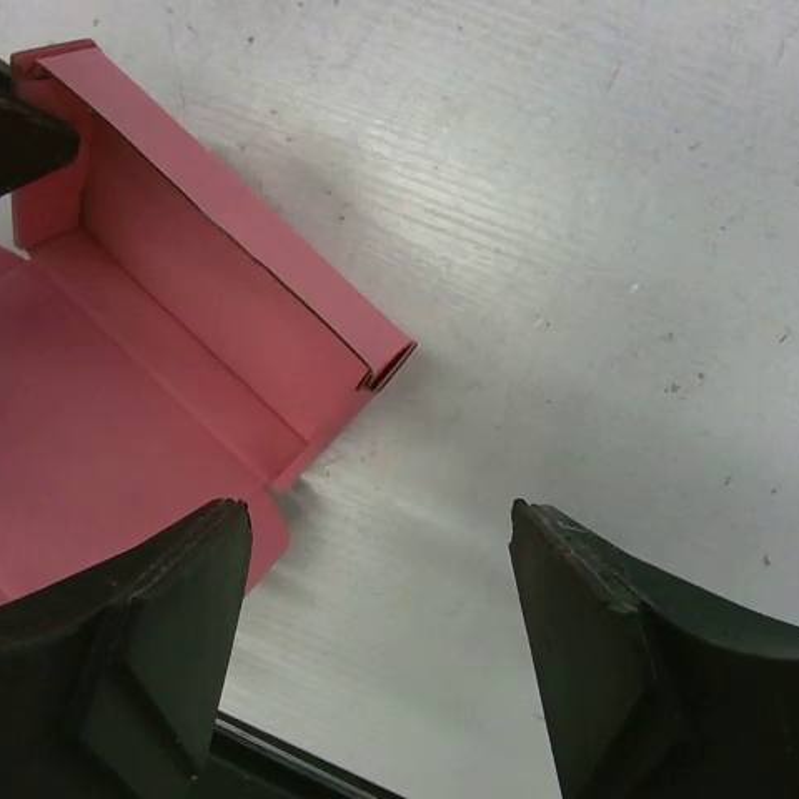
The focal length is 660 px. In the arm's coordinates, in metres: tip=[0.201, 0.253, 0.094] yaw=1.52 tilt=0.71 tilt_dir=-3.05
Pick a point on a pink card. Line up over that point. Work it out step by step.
Pink card: at (54, 403)
Where the gripper would land: (402, 405)
Gap right in the image ~ -0.108 m
Gap up in the image ~ 0.006 m
Image right, in the arm's axes = (cos(yaw), sin(yaw)) = (cos(1.52), sin(1.52)) = (0.051, 0.999)
Image up, in the arm's axes = (-sin(yaw), cos(yaw)) = (-0.999, 0.051)
Move = gap right * image right + gap up * image up = -0.108 * (0.051, 0.999) + 0.006 * (-0.999, 0.051) = (-0.012, -0.108) m
Goal = tip + move = (0.201, 0.253) + (-0.012, -0.108) = (0.189, 0.145) m
Distance to move = sqrt((-0.012)**2 + (-0.108)**2) = 0.109 m
Lined up before moving (within 0.02 m)? 0.109 >= 0.02, so no
